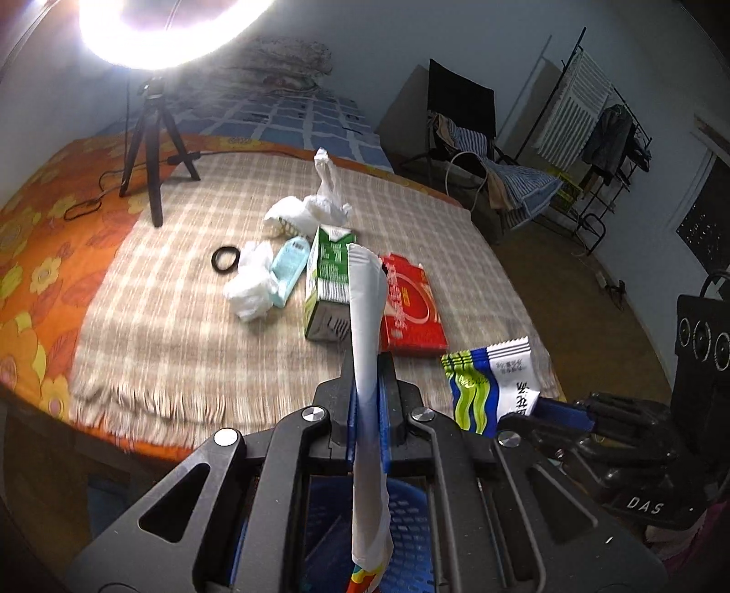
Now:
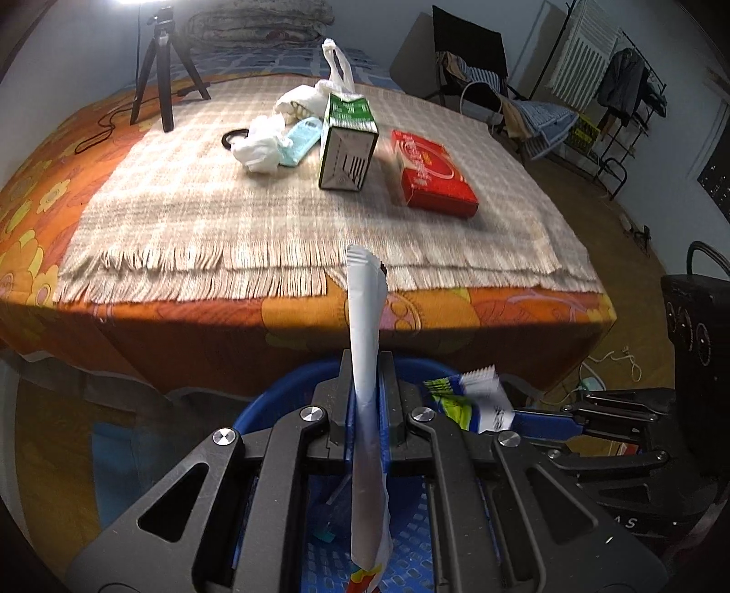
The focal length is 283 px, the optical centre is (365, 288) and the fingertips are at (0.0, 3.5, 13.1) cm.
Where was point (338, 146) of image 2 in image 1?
[324, 312]
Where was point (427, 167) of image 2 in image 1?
[404, 311]
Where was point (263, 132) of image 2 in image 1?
[253, 271]
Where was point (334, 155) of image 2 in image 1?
[320, 317]
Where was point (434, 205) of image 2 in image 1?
[407, 352]
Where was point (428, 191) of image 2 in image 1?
[403, 345]
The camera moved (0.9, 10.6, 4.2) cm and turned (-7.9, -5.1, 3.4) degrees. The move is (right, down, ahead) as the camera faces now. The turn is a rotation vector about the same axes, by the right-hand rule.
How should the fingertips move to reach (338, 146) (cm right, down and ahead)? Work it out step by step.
Same point in image 1: (324, 312)
Lens distortion: too large to triangulate
Estimated depth ~ 21.1 cm
Right of the camera ~ -2.2 cm
Down from the camera ~ -11.7 cm
From the fingertips = (right, down, depth) - fingertips = (-2.2, -11.7, 21.1) - (0.0, 3.5, 13.1) = (-2.2, -15.2, 8.0) cm
Would the fingertips close on that exact spot? no
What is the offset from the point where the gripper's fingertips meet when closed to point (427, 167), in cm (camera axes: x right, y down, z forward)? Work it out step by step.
Same point in image 1: (404, 311)
Lens distortion: too large to triangulate
Estimated depth ~ 27.3 cm
Right of the camera ~ 6.5 cm
Down from the camera ~ -12.7 cm
From the fingertips = (right, down, depth) - fingertips = (6.5, -12.7, 27.3) - (0.0, 3.5, 13.1) = (6.5, -16.2, 14.2) cm
Would the fingertips close on that exact spot? no
